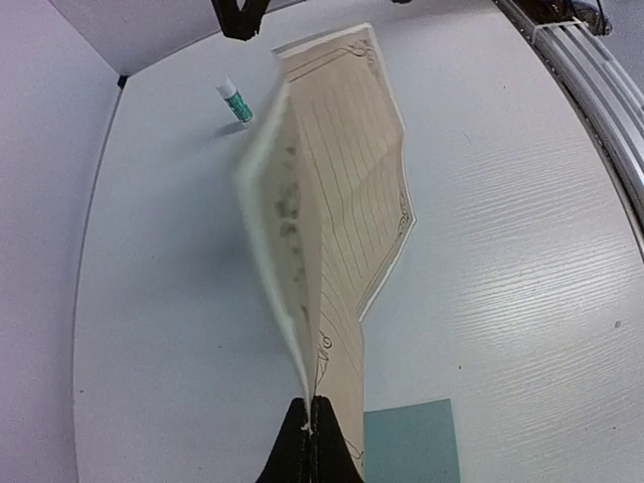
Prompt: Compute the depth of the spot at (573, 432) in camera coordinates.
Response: The camera is separated from the spot at (573, 432) by 19.9 cm.

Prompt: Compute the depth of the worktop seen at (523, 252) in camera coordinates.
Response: The camera is separated from the worktop seen at (523, 252) by 27.2 cm.

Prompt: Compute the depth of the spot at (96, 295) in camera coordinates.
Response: The camera is separated from the spot at (96, 295) by 41.5 cm.

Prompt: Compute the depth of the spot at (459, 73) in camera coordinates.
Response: The camera is separated from the spot at (459, 73) by 36.3 cm.

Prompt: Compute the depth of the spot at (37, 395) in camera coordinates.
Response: The camera is separated from the spot at (37, 395) by 32.7 cm.

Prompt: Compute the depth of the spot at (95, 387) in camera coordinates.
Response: The camera is separated from the spot at (95, 387) by 36.0 cm.

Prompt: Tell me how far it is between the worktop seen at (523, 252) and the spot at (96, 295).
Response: The segment joining the worktop seen at (523, 252) and the spot at (96, 295) has a length of 52.5 cm.

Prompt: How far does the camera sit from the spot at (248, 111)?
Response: The camera sees the spot at (248, 111) at a depth of 41.1 cm.

